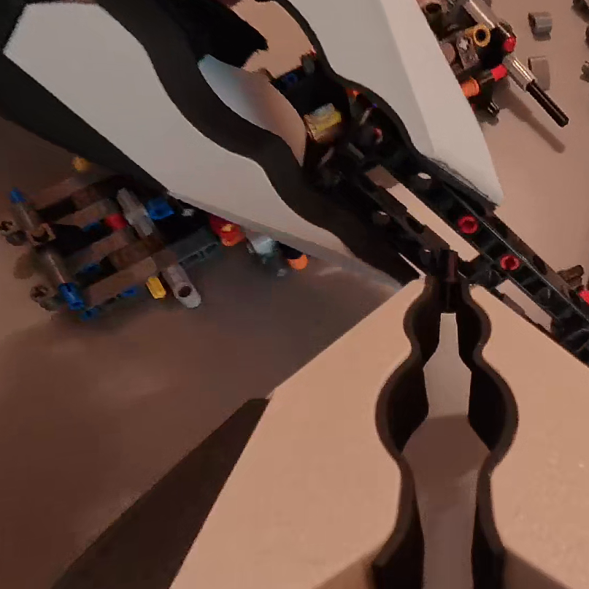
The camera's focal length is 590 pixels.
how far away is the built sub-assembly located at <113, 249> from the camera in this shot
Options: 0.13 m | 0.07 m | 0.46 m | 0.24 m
0.24 m
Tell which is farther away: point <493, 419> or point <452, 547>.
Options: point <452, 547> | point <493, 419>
point <452, 547>
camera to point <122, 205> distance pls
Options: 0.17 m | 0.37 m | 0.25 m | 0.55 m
0.25 m
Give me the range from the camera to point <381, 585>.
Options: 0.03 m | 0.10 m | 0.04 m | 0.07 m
0.07 m
